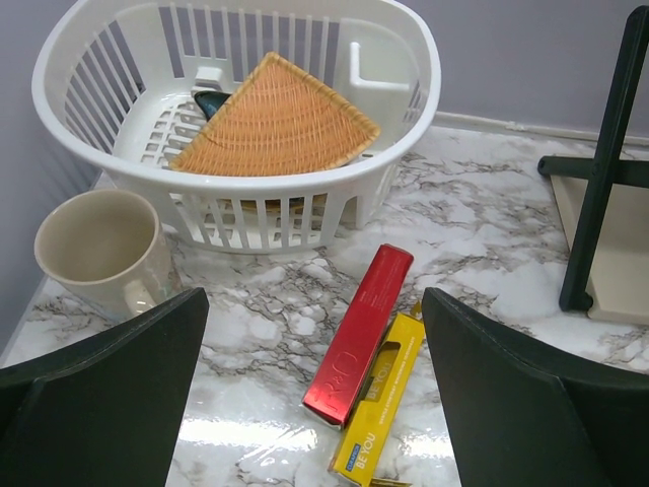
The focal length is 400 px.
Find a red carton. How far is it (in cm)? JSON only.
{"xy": [339, 379], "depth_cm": 35.7}
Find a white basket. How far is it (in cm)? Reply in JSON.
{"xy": [120, 66], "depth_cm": 50.8}
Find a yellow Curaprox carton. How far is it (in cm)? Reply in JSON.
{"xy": [359, 450], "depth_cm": 33.6}
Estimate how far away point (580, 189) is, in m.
0.53
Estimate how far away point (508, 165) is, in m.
0.58
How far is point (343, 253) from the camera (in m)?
0.48
